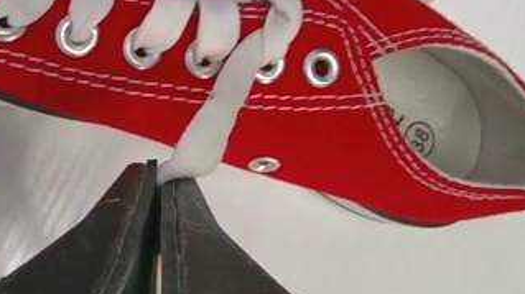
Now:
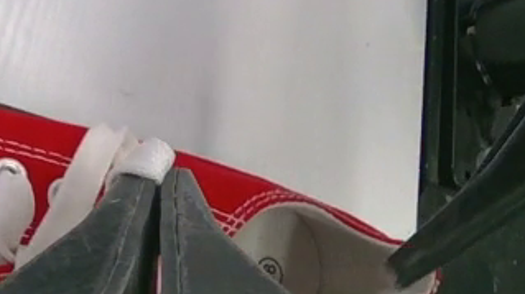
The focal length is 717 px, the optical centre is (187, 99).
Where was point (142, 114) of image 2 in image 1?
out of view
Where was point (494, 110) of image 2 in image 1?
out of view
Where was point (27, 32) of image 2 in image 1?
out of view
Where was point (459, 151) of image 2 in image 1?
out of view
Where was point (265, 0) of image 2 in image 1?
out of view
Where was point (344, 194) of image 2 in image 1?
out of view
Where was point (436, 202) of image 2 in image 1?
out of view
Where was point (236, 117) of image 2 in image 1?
out of view
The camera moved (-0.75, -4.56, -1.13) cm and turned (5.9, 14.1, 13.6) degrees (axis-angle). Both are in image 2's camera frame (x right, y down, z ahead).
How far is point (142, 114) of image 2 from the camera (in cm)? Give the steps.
Match in image 1: out of view, so can't triangulate
Depth by eye ≈ 27.6 cm
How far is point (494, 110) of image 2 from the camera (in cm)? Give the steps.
Match in image 1: out of view, so can't triangulate
Depth by eye ≈ 42.9 cm
